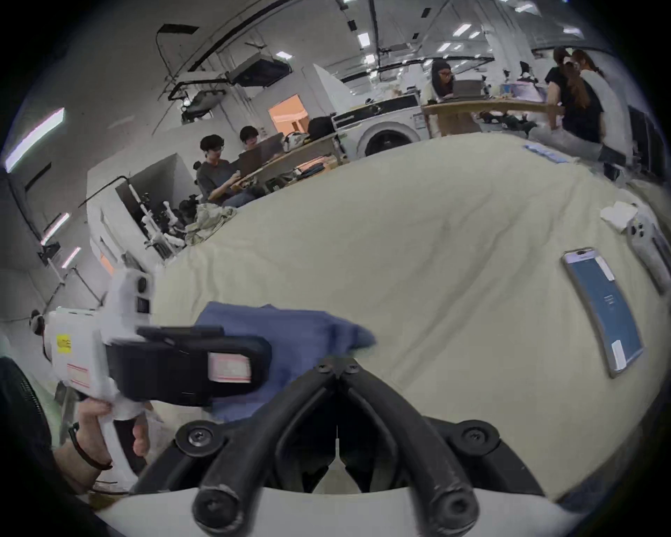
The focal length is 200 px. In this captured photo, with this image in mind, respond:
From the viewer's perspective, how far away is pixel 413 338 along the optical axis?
0.523 feet

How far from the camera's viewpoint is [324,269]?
28.7cm

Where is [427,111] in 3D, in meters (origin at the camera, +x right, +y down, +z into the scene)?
(0.579, -0.991, 0.904)

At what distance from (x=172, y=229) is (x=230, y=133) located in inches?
165.96

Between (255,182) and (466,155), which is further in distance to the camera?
(255,182)

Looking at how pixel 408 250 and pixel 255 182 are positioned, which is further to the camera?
pixel 255 182

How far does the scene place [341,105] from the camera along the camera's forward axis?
5.139 m

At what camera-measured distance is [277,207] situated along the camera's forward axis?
0.715m

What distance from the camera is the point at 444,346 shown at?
0.463 ft

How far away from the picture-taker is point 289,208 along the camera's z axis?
0.633 m

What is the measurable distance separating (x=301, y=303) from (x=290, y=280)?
0.202 feet

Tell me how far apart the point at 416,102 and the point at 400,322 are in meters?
1.371

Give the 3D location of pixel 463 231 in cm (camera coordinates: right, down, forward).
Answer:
(17.0, -4.9, 22.7)

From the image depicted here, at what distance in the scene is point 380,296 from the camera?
0.686 feet

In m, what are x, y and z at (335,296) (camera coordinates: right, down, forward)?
(0.000, 0.034, 0.236)

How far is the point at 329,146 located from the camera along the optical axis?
4.167ft

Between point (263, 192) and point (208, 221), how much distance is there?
0.962 m

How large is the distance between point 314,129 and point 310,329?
4.910ft

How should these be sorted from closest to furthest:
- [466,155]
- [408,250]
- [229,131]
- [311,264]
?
[408,250] → [311,264] → [466,155] → [229,131]

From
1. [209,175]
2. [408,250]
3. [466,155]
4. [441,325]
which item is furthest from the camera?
[209,175]

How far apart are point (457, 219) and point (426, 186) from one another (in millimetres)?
160

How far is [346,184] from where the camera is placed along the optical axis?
58.6 cm
